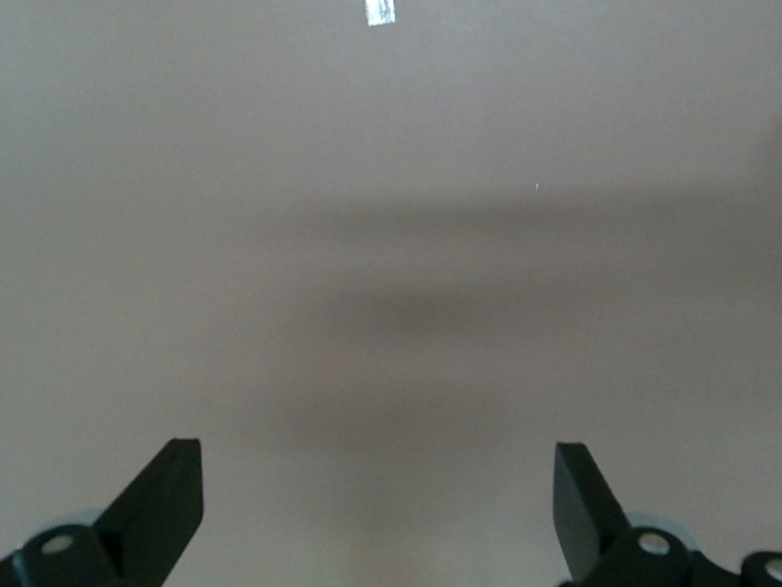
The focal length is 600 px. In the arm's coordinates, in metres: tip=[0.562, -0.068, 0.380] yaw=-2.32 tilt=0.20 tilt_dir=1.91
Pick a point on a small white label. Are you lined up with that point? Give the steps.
Small white label: pixel (378, 3)
Where the gripper would land: (446, 184)
Gap right in the picture ≈ -0.056 m
Gap up in the picture ≈ 0.156 m
Picture right, in the arm's axes = (cos(yaw), sin(yaw)) = (cos(-2.32), sin(-2.32)) = (-0.681, -0.732)
Picture up, in the arm's axes = (-sin(yaw), cos(yaw)) = (0.732, -0.681)
Move = gap right × picture right + gap up × picture up = -0.056 × (-0.681, -0.732) + 0.156 × (0.732, -0.681) = (0.152, -0.065) m
New position = tip + move = (0.562, -0.068) + (0.152, -0.065) = (0.714, -0.133) m
Distance to move = √(0.152² + (-0.065)²) = 0.165 m
Lined up (within 0.02 m)? 0.165 ≥ 0.02, so no
